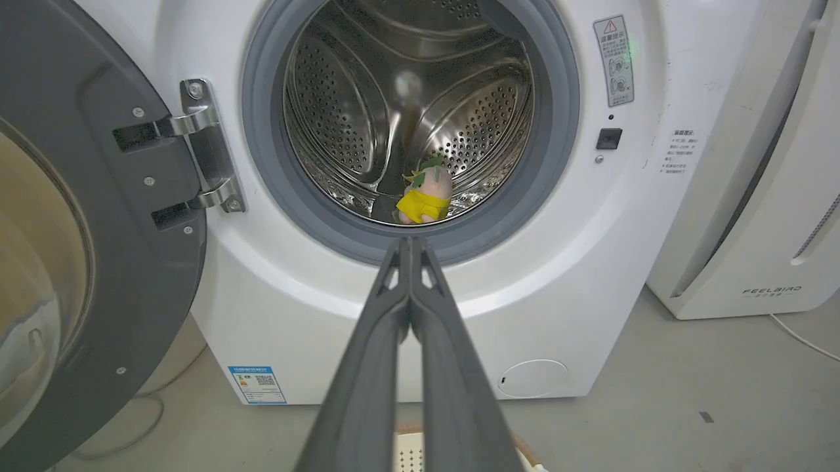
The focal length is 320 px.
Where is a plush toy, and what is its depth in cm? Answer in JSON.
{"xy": [427, 195], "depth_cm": 54.8}
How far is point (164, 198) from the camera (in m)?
0.287
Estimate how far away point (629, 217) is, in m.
0.362
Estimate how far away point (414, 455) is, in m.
0.425
